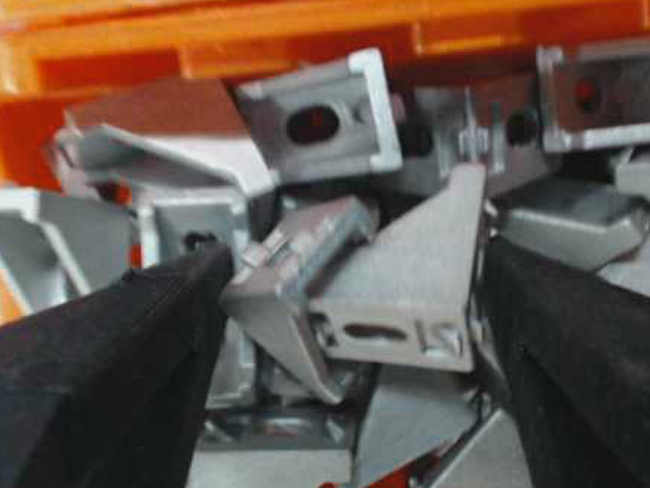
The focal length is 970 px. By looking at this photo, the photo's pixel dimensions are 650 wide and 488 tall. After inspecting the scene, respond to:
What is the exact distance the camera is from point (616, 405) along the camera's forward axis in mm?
93

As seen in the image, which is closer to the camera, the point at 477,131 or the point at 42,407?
the point at 42,407

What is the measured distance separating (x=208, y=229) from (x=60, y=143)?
0.035m

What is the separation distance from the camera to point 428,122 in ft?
0.580

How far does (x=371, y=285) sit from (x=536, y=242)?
60mm

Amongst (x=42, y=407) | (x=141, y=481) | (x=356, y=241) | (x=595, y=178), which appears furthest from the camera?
(x=595, y=178)

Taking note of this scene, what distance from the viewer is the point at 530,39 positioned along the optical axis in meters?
0.157

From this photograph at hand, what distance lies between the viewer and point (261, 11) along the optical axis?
0.146 m

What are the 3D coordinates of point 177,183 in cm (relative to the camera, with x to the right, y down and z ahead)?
(-2.7, -1.1, 17.4)

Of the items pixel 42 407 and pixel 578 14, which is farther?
pixel 578 14

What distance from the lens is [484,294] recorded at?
0.150 meters

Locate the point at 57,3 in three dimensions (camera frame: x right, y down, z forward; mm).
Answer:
(-40, -36, 143)

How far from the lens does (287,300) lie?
0.455ft

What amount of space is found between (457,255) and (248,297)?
0.031 m

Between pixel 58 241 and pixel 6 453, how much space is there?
96 millimetres

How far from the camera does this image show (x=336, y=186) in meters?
0.179

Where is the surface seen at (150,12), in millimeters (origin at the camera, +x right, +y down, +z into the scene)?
(-26, -35, 146)

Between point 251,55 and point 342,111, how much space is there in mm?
29

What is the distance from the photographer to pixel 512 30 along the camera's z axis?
0.152 metres

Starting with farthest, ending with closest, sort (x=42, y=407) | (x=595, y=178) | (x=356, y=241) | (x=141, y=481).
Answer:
(x=595, y=178) → (x=356, y=241) → (x=141, y=481) → (x=42, y=407)

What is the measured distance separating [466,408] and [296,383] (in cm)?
3.1

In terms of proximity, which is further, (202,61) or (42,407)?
(202,61)

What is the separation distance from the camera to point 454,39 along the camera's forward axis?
152mm
